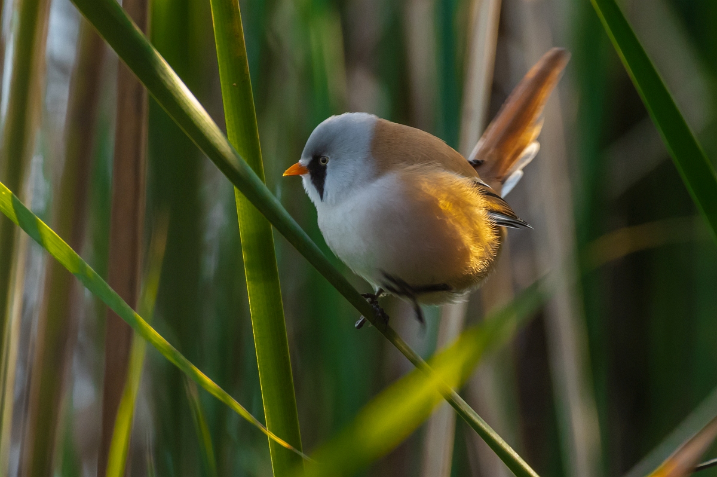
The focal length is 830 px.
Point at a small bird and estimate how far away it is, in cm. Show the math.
Location: (422, 194)
Edges: (327, 244), (567, 58)
Span in pixels = √((567 - 327)² + (244 - 58)²) = 304 px
Actual span ≈ 10.5 cm
Depth = focal length × actual span / span in pixels = 830 × 10.5 / 304 = 28.7 cm
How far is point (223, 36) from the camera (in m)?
0.203
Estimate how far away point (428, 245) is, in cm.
27.2
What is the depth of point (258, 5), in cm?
28.9
